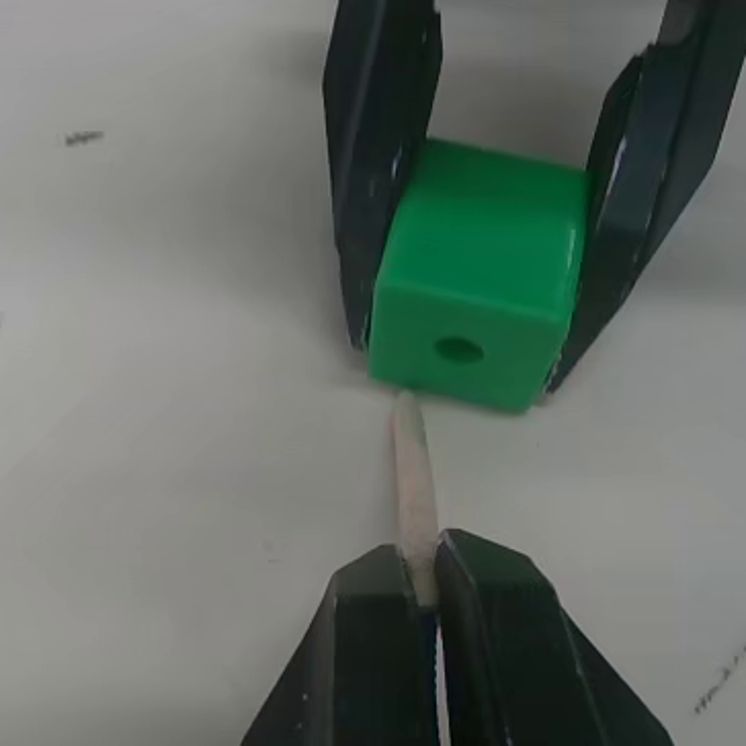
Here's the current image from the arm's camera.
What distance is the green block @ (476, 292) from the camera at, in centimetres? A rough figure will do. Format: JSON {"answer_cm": 12}
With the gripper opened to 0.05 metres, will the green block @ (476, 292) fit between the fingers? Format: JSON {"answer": true}
